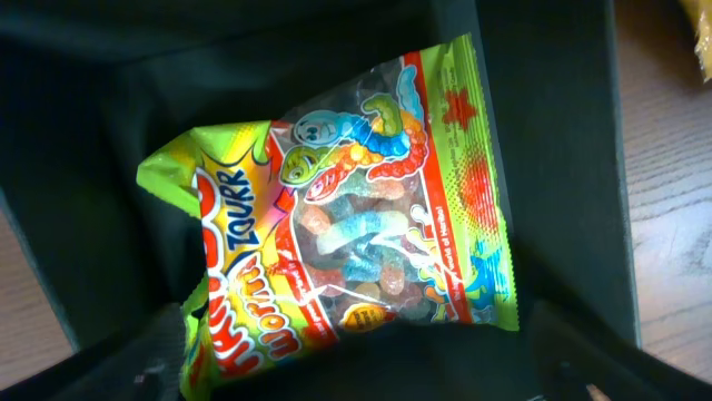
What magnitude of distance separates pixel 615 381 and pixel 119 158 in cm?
19.2

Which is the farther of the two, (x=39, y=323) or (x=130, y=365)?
(x=39, y=323)

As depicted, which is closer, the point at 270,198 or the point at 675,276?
the point at 270,198

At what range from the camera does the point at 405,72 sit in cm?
15.2

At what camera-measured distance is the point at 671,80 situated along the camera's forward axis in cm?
22.3

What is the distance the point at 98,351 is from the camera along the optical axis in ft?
0.222

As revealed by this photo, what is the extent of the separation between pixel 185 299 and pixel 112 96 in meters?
0.104

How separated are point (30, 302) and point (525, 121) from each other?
0.859ft

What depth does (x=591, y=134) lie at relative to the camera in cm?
15.0

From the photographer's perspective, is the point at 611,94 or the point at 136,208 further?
the point at 136,208

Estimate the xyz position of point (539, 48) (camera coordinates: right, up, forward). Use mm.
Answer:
(85, 68, 163)

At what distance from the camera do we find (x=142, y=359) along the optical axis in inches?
3.01

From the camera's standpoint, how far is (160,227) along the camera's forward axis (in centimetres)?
17.8

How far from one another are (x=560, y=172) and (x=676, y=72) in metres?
0.131

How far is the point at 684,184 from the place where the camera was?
239 mm

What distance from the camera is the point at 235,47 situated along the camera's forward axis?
0.561 ft

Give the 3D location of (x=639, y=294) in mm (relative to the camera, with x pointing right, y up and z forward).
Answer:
(199, -66, 248)

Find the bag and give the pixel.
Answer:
[356,223]
